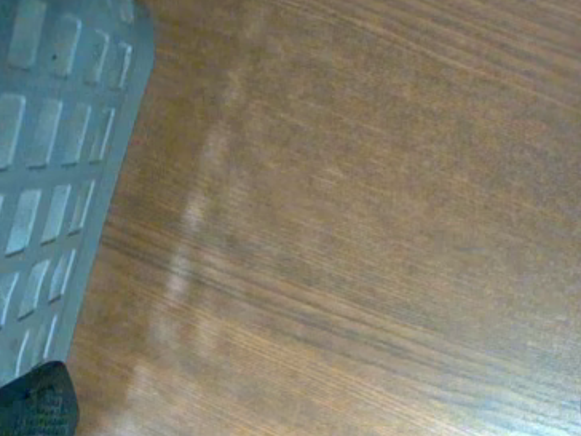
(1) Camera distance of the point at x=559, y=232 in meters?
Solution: approx. 0.258 m
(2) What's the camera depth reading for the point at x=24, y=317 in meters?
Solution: approx. 0.247 m
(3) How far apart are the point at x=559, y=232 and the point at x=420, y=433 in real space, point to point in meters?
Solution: approx. 0.133 m
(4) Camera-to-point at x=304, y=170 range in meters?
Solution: approx. 0.286 m
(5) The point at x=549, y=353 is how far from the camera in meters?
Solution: approx. 0.265 m
